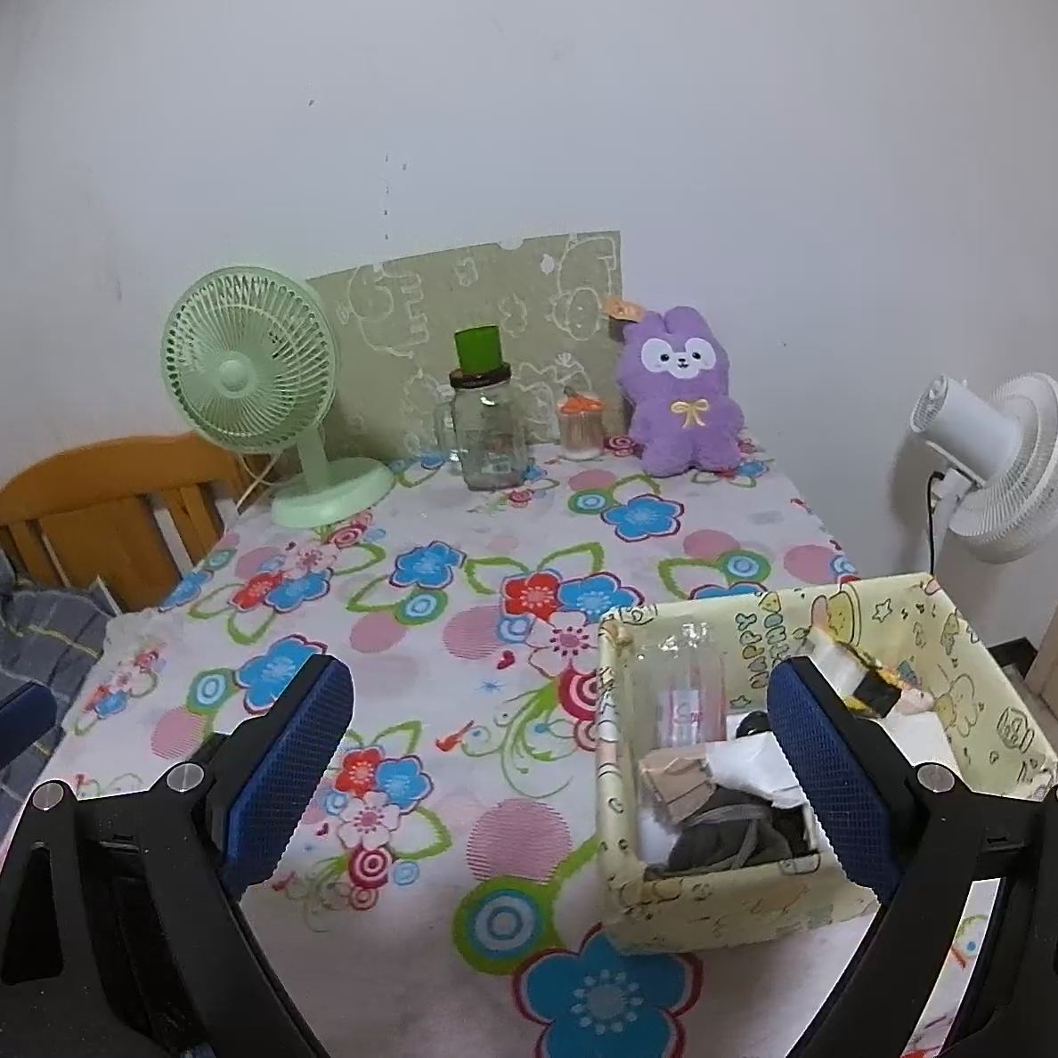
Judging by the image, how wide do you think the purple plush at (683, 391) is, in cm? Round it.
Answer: 13 centimeters.
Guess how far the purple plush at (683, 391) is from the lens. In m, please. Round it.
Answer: 0.61 meters.
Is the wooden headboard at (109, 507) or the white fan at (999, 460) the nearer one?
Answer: The white fan.
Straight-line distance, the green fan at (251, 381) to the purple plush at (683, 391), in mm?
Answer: 474 millimeters.
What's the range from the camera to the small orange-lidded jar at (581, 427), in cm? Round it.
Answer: 68 centimeters.
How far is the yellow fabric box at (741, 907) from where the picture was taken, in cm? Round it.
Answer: 14 centimeters.
